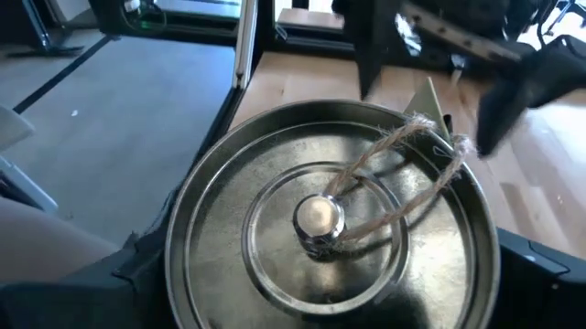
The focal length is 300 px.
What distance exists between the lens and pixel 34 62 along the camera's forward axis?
6.277 ft

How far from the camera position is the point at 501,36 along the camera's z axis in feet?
0.678

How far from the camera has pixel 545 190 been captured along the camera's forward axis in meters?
0.320

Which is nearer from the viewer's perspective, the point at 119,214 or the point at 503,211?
the point at 503,211

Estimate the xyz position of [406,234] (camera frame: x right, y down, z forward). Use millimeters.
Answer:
(27, 17, 73)

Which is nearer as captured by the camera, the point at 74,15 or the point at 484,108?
the point at 484,108

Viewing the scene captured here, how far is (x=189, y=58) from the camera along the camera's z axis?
203.1 centimetres

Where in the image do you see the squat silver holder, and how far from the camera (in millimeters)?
(320, 219), 72 millimeters

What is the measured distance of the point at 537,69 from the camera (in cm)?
18.6

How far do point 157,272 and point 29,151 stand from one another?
6.029ft

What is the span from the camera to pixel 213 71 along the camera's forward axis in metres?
1.930

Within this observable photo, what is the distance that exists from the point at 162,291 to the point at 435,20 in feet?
0.749

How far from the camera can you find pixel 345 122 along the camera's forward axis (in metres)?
0.091

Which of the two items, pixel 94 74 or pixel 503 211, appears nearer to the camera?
pixel 503 211

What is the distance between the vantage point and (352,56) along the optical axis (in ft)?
1.556

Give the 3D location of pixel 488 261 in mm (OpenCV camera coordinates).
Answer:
(47, 24, 72)

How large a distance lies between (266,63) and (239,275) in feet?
1.430

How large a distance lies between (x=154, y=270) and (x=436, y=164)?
2.94 inches
